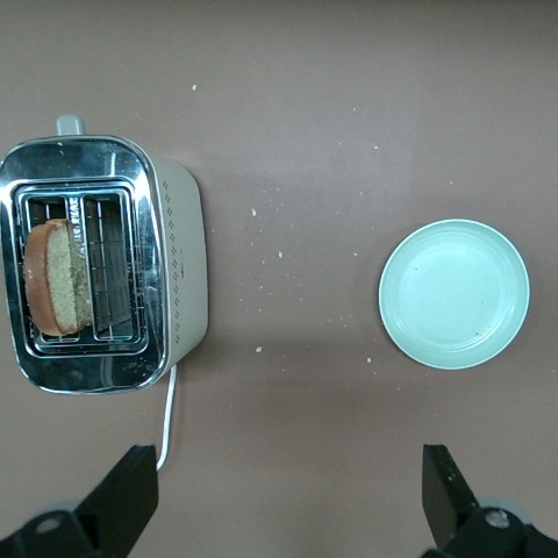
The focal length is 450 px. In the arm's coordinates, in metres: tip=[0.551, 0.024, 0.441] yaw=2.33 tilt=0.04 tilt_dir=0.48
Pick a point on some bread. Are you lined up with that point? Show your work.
Bread: pixel (56, 284)
Where the gripper would land: (316, 286)
Offset right in the picture ~ -0.222 m
Offset up in the picture ~ 0.037 m
Picture right, in the arm's axes = (cos(yaw), sin(yaw)) = (cos(2.33), sin(2.33)) = (-0.688, 0.725)
Picture up, in the arm's axes = (-sin(yaw), cos(yaw)) = (-0.725, -0.688)
Move = offset right * picture right + offset up * picture up = -0.222 * (-0.688, 0.725) + 0.037 * (-0.725, -0.688) = (0.126, -0.186) m
Target = tip + move = (0.551, 0.024) + (0.126, -0.186) = (0.677, -0.162) m
Length of the move = sqrt(0.126**2 + (-0.186)**2) = 0.225 m
Lined up (within 0.02 m)? 0.225 >= 0.02, so no
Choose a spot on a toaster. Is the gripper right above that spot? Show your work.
Toaster: pixel (128, 200)
Where the gripper would land: (316, 286)
Offset right in the picture ~ -0.167 m
Offset up in the picture ~ 0.109 m
Picture right, in the arm's axes = (cos(yaw), sin(yaw)) = (cos(2.33), sin(2.33)) = (-0.688, 0.725)
Picture up, in the arm's axes = (-sin(yaw), cos(yaw)) = (-0.725, -0.688)
Move = offset right * picture right + offset up * picture up = -0.167 * (-0.688, 0.725) + 0.109 * (-0.725, -0.688) = (0.036, -0.196) m
Target = tip + move = (0.551, 0.024) + (0.036, -0.196) = (0.587, -0.172) m
Length of the move = sqrt(0.036**2 + (-0.196)**2) = 0.199 m
Lined up (within 0.02 m)? 0.199 >= 0.02, so no
